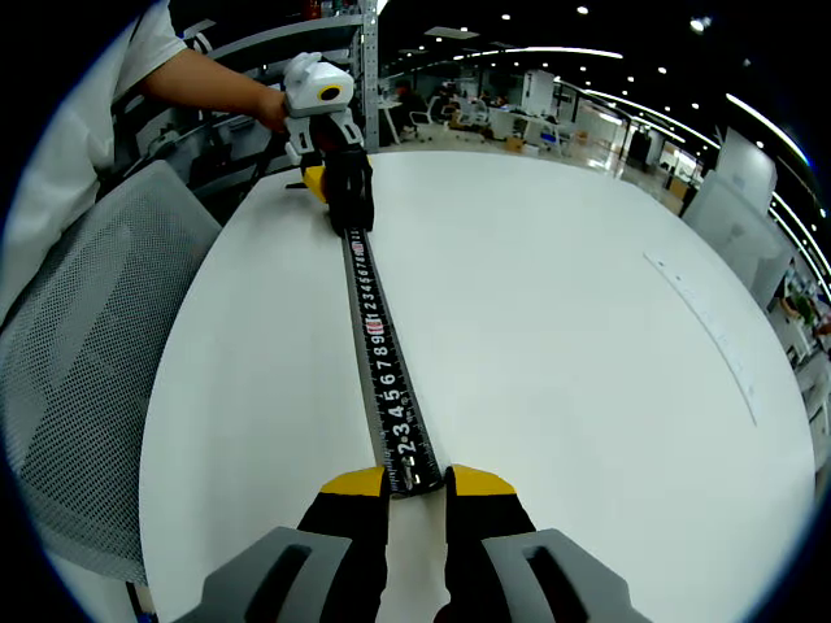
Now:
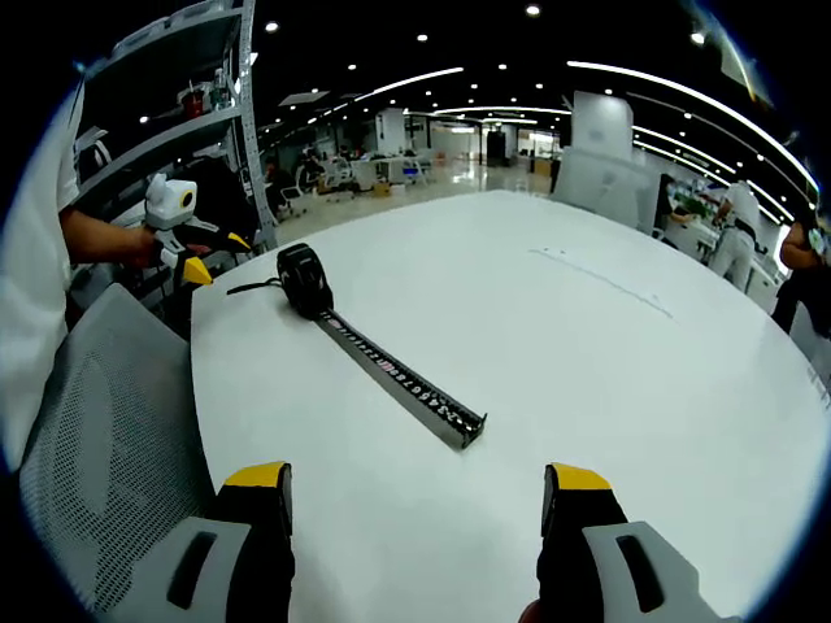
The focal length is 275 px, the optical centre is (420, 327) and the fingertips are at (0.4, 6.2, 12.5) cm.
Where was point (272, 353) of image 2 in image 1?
[280, 264]
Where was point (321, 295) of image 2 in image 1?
[360, 208]
